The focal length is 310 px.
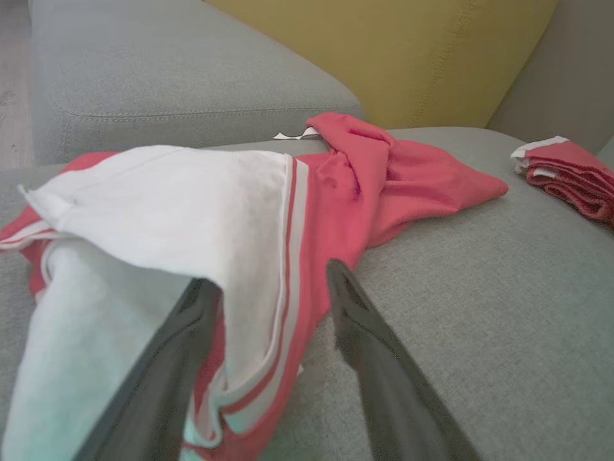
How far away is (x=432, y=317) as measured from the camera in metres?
0.180

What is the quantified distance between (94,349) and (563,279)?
0.298 meters

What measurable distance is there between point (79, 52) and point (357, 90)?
21.20 inches

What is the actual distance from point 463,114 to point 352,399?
697 millimetres

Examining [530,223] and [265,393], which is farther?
[530,223]

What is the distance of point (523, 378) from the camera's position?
16.7 centimetres

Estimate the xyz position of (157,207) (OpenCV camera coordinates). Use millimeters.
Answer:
(-54, -9, 108)

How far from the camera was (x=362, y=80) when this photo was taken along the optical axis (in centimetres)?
70.8

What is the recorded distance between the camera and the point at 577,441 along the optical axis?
151 millimetres

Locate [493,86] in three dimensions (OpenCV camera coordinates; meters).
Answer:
(0.376, -0.292, 0.677)

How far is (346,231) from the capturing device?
0.635 feet

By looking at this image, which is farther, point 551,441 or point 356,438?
point 551,441

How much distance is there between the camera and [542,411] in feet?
0.514

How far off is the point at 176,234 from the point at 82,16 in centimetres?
78.3

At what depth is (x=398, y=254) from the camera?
213 mm

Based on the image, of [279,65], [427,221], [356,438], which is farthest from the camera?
[279,65]

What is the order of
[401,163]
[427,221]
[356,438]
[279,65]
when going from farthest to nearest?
[279,65] > [401,163] > [427,221] > [356,438]

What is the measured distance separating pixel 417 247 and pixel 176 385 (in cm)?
19.2

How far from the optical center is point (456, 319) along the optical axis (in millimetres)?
184

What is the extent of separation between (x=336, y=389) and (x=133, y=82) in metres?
0.469

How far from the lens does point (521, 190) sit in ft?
1.149

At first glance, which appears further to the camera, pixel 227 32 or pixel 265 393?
pixel 227 32

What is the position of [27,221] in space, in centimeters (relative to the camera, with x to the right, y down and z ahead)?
(-11.8, -0.4, 11.8)
